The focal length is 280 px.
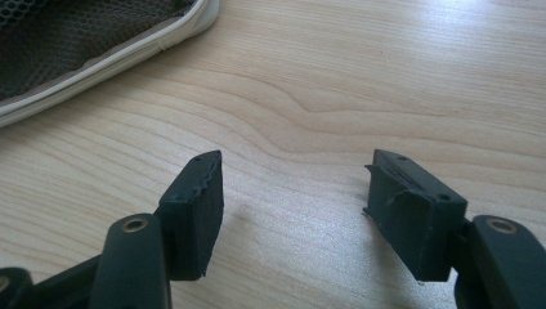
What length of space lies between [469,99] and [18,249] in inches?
8.24

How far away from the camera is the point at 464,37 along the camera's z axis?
0.15 metres

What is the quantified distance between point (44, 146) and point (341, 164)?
0.15m

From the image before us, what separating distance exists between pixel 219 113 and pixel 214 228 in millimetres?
76

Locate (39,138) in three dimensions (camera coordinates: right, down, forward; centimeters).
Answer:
(-12.8, -0.9, 15.2)

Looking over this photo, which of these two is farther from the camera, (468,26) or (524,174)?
(468,26)

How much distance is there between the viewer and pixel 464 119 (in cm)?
12.3

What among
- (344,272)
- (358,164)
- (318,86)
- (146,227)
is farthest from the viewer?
(318,86)

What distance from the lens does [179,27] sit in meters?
0.15

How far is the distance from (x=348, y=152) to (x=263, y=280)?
63mm

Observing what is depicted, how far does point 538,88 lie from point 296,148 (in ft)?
0.37

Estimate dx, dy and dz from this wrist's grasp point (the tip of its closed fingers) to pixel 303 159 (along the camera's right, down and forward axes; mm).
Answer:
(5, -4, 11)

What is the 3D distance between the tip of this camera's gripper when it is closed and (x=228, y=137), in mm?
41

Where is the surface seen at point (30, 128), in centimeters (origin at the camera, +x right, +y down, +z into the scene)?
(-13.7, -1.5, 15.7)

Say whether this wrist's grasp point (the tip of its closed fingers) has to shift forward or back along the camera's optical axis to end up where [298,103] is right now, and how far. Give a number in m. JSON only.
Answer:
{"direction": "forward", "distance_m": 0.028}

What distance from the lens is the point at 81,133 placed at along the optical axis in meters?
0.15

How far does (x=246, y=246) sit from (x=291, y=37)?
0.401 ft

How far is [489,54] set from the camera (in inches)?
5.47

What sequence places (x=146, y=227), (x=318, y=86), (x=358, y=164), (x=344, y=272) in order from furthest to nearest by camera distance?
(x=318, y=86) → (x=358, y=164) → (x=344, y=272) → (x=146, y=227)

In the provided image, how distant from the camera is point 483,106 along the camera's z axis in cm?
12.5

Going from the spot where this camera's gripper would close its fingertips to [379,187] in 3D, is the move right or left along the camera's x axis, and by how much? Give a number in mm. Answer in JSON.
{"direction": "right", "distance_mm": 23}

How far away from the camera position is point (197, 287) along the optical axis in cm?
10.1

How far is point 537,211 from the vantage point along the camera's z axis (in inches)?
3.92

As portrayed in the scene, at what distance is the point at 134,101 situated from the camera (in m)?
0.16

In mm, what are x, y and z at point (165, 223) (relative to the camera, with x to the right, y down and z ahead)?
(-25, 16, 66)

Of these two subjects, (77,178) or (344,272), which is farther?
(77,178)

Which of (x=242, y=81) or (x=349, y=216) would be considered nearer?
(x=349, y=216)
